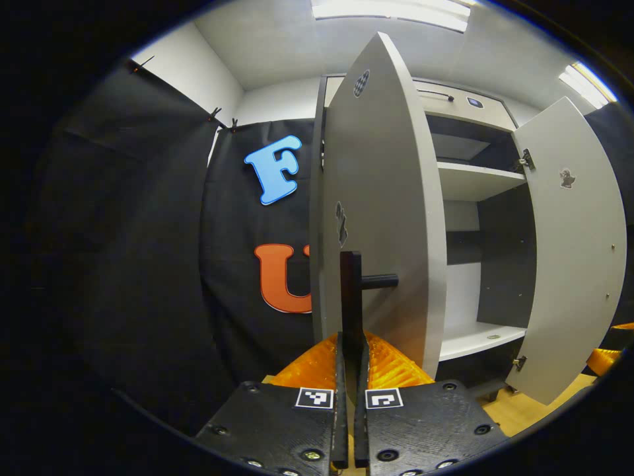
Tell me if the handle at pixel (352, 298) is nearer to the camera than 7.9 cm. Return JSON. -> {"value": false}
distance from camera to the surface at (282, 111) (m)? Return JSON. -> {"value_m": 0.907}
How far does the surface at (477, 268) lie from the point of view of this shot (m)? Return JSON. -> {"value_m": 0.514}
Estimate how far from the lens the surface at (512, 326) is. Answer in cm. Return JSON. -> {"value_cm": 31.3}
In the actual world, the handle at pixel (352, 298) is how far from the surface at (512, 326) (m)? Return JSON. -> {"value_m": 0.545}
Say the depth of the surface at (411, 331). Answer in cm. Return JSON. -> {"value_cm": 10.8}
